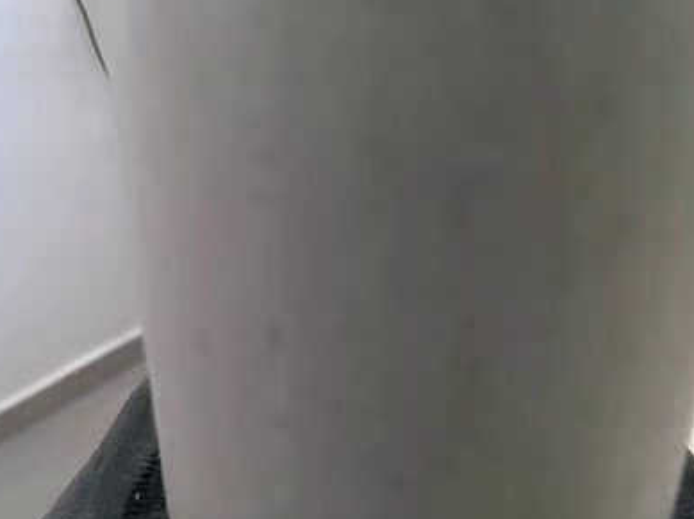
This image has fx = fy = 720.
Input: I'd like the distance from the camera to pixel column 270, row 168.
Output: Looks like 1.8 inches.
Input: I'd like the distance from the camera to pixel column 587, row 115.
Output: Looks like 1.7 inches.
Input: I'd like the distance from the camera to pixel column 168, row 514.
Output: Looks like 2.3 inches.
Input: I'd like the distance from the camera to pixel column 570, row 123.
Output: Looks like 1.7 inches.
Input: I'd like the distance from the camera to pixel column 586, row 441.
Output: Looks like 2.1 inches.
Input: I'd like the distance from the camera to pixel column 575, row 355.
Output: Looks like 1.9 inches.
